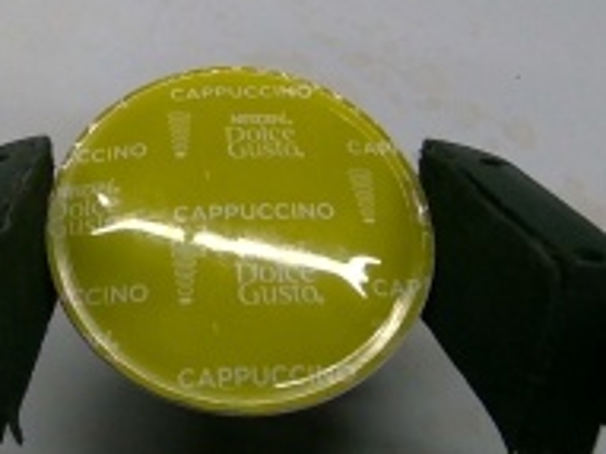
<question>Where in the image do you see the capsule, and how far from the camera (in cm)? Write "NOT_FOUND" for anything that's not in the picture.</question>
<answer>column 239, row 242, 8.2 centimetres</answer>
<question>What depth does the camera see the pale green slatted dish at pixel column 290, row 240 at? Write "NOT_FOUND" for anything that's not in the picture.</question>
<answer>NOT_FOUND</answer>
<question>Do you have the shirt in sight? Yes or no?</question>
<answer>No.</answer>
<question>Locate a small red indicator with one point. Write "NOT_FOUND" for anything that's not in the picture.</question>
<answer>NOT_FOUND</answer>
